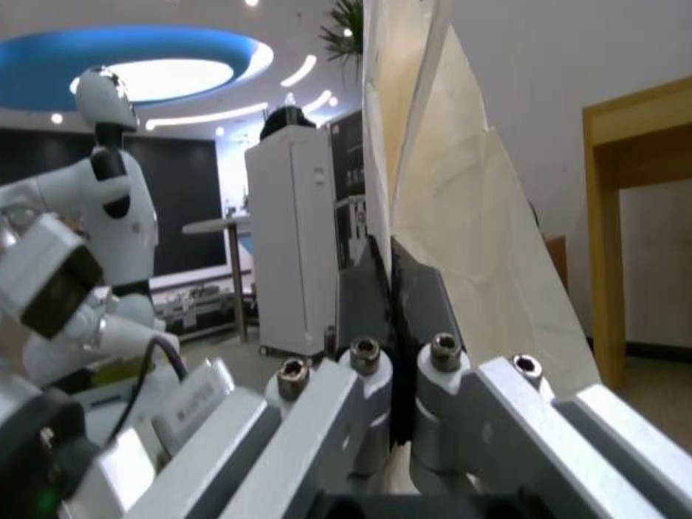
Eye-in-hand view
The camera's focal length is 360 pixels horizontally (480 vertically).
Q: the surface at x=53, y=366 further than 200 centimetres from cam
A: Nope
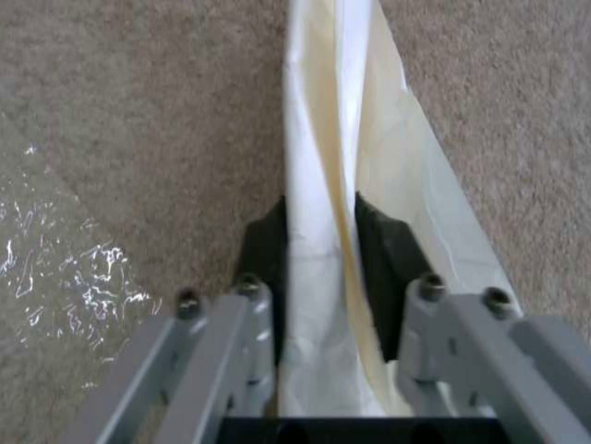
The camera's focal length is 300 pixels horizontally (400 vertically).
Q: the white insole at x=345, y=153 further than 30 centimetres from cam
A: Nope
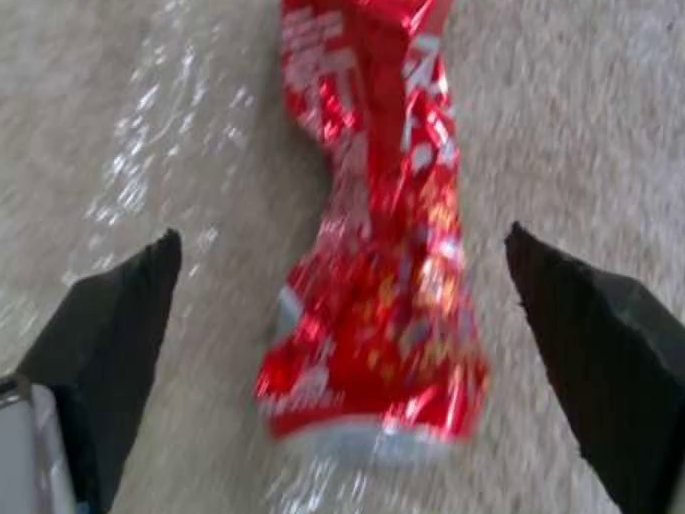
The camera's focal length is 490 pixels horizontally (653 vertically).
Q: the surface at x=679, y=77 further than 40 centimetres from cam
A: Nope
